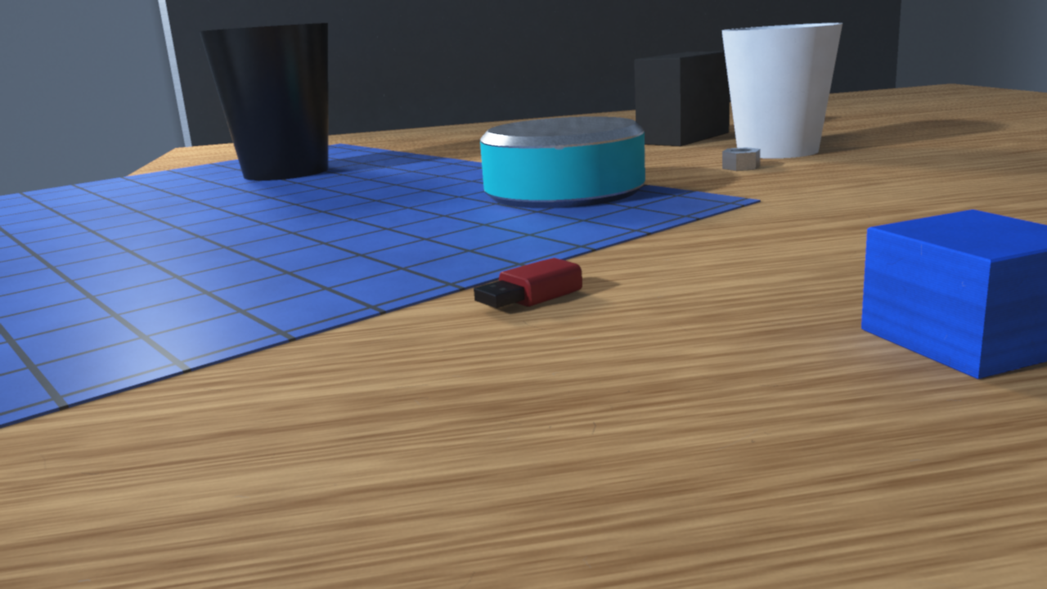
**Question:** Estimate the camera's range to the cup at (274, 96). [inches]
**Answer:** 20.9

**Question:** The box at (682, 97) is how far from the camera in inches?
**Answer:** 22.7

**Question:** which of the nut at (741, 159) and pixel (332, 146) does the camera see from farther away
**Answer:** pixel (332, 146)

**Question:** Straight-line distance, pixel (933, 300) to pixel (639, 312) in inches?
**Answer:** 3.4

**Question:** Who is nearer to the camera, pixel (398, 213) or pixel (202, 83)?
**Answer:** pixel (398, 213)

**Question:** For this image, determine the depth of pixel (639, 312). [inches]
**Answer:** 10.5

